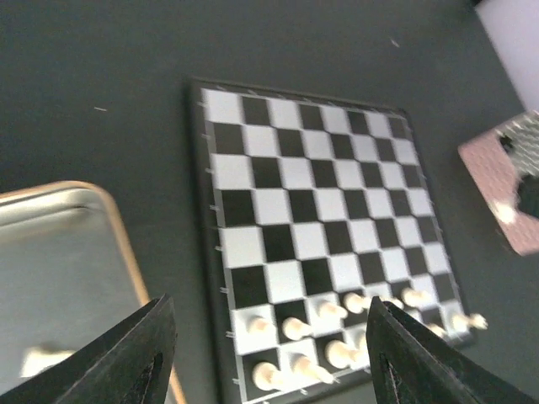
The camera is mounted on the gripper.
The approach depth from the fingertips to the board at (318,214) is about 200 mm.
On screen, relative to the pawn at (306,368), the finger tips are higher.
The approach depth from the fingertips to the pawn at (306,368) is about 94 mm.
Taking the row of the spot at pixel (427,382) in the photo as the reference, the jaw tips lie above it.
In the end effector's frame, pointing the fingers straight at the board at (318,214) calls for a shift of 41 mm right and 69 mm down.
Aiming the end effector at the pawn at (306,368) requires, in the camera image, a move down.
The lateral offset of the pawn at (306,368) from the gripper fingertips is 24 mm right.
